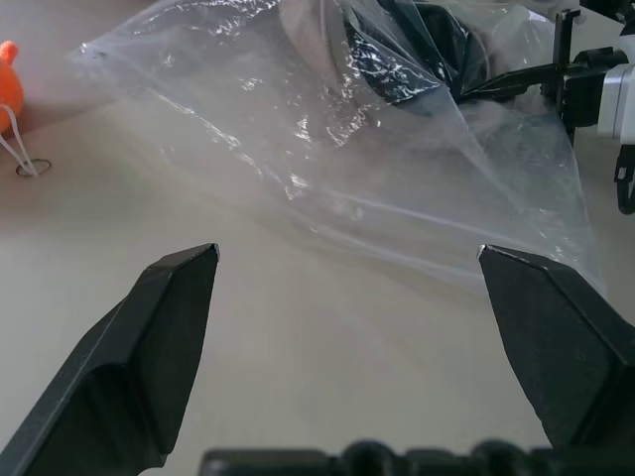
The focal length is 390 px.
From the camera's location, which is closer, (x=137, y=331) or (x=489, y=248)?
(x=137, y=331)

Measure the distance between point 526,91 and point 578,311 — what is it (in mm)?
280

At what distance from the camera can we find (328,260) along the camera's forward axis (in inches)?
8.37

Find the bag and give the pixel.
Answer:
(327, 150)

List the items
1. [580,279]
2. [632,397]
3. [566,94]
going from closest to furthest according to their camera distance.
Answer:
[632,397] → [580,279] → [566,94]

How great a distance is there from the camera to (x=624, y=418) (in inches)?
2.39

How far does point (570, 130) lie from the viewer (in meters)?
0.28

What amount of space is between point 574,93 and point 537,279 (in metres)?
0.25

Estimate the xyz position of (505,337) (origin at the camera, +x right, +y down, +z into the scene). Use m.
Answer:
(0.043, 0.023, 0.089)

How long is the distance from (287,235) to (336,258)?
30mm

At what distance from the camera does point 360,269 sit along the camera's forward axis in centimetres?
21.1

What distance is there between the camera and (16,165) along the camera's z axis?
220 millimetres

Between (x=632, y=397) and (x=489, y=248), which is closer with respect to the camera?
(x=632, y=397)

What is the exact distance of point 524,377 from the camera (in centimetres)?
8.1

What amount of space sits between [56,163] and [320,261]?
6.51 inches

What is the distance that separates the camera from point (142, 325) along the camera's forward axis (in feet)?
0.21

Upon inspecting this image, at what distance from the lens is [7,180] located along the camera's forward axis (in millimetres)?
213

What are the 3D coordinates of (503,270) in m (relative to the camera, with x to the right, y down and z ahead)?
(0.044, 0.007, 0.093)
